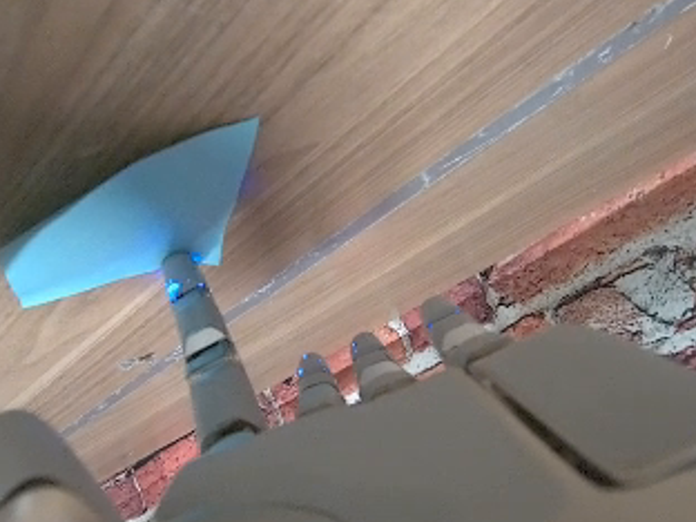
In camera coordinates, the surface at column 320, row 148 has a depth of 170 mm.
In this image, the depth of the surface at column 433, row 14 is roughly 141 mm.
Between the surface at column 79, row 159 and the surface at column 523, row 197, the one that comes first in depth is the surface at column 79, row 159.
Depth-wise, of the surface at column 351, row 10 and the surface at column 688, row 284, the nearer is the surface at column 351, row 10.
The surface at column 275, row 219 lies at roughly 200 mm from the camera.
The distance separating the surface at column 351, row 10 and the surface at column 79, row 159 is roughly 75 mm.
